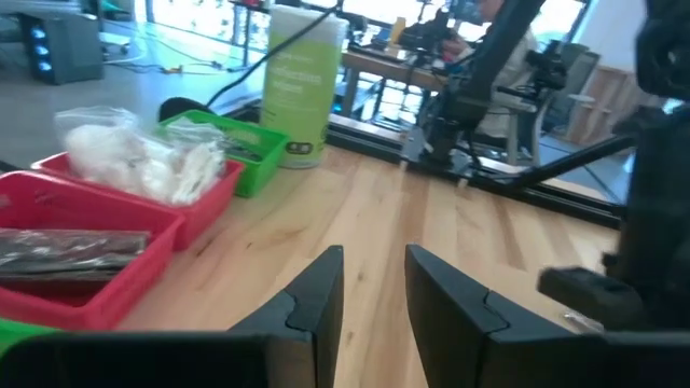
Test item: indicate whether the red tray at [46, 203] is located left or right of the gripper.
Left
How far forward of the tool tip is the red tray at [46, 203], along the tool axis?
18.0 cm
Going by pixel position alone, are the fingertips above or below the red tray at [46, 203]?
Below
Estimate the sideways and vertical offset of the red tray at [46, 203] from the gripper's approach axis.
Left: 27.0 cm / down: 5.1 cm
